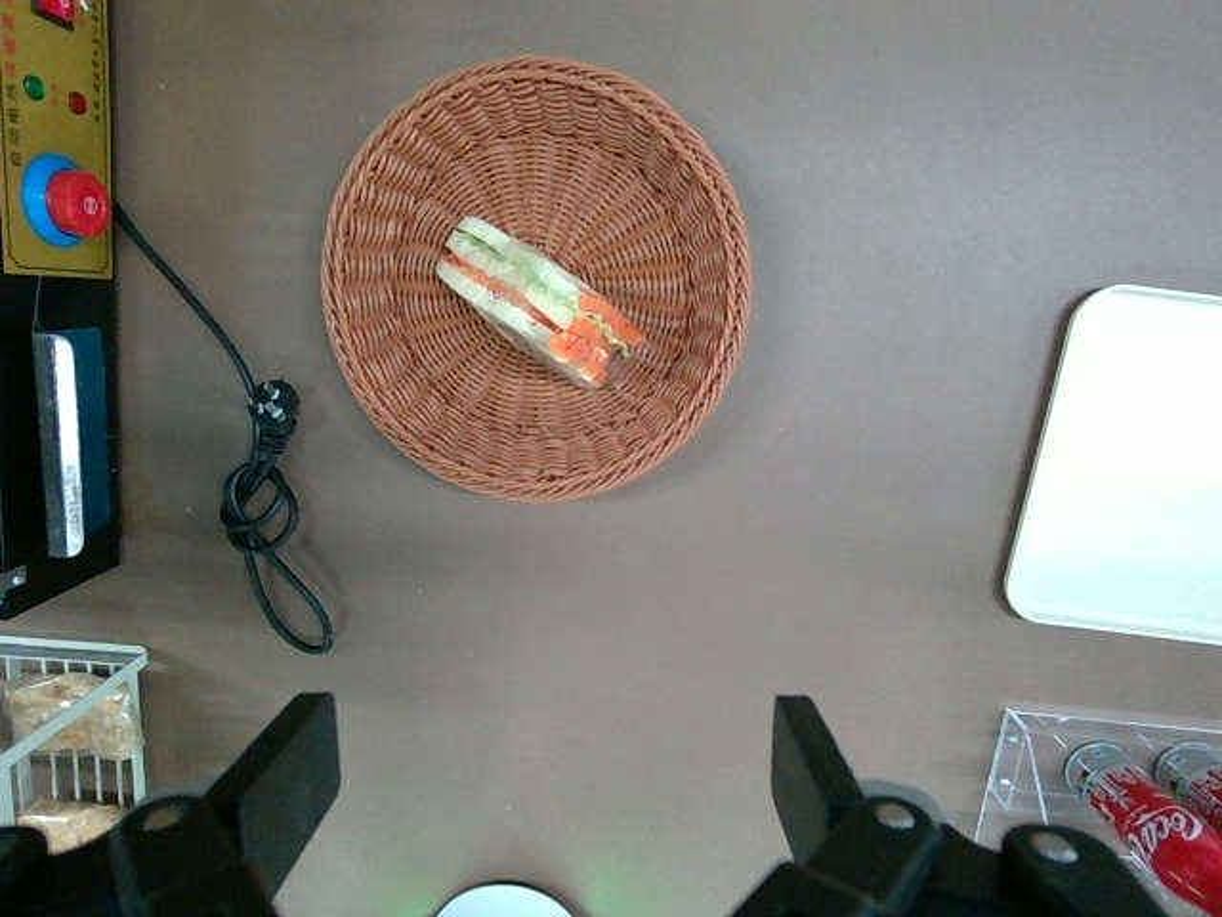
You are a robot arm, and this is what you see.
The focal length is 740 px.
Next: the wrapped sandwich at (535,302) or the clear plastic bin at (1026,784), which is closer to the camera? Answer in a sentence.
The wrapped sandwich is in front.
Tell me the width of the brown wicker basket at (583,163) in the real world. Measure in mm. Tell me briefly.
roughly 290mm
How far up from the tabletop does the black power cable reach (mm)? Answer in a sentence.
Its top is 31mm up.
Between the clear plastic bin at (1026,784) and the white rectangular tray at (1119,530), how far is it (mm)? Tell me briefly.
Around 233mm, point to point.
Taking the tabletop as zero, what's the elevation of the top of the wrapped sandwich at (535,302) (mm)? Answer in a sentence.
Its top is 114mm up.
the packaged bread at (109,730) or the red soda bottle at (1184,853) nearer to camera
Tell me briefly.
The red soda bottle.
